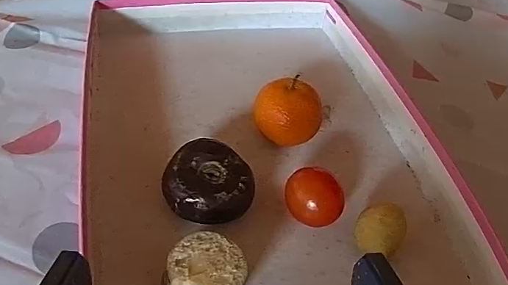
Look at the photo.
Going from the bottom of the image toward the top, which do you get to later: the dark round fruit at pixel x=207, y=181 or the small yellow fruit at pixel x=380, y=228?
The dark round fruit.
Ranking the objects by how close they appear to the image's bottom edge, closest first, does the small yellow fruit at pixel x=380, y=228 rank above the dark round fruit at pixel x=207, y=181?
Yes.
